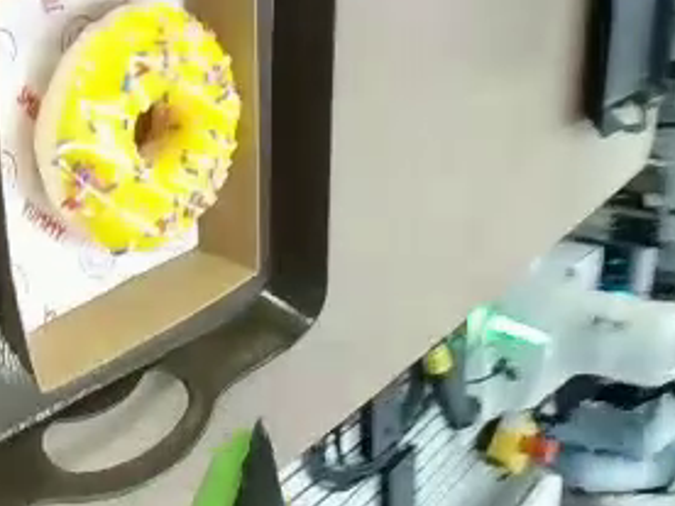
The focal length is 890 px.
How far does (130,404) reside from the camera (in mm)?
397

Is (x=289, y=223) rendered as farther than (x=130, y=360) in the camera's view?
Yes

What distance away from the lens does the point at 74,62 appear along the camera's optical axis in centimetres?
29.9

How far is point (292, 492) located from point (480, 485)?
56.3cm

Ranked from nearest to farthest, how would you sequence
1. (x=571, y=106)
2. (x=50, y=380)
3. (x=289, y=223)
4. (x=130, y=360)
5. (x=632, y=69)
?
(x=50, y=380) < (x=130, y=360) < (x=289, y=223) < (x=571, y=106) < (x=632, y=69)

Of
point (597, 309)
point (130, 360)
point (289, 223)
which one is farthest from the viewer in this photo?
point (597, 309)

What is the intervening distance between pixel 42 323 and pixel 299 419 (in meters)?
0.227

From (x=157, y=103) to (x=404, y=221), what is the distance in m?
0.288

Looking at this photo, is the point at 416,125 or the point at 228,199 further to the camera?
the point at 416,125

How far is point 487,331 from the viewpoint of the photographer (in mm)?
1122

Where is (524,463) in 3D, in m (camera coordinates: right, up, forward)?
(0.270, -0.318, 1.279)

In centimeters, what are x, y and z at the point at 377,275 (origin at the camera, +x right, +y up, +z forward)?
(2.6, -1.4, 57.8)

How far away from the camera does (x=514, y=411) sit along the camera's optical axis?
1219 millimetres

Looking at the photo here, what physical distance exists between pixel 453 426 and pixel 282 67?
71.4 cm

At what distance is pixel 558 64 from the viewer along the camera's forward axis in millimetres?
779

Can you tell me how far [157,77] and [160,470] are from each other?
0.172m

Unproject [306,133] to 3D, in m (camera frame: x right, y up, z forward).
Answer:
(-0.016, 0.060, 0.447)

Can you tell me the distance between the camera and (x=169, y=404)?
0.409m

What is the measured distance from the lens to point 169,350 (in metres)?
0.419

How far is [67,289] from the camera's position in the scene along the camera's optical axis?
13.69 inches

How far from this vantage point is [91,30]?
305mm

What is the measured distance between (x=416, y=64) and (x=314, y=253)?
16.4cm

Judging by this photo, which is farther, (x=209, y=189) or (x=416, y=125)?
(x=416, y=125)
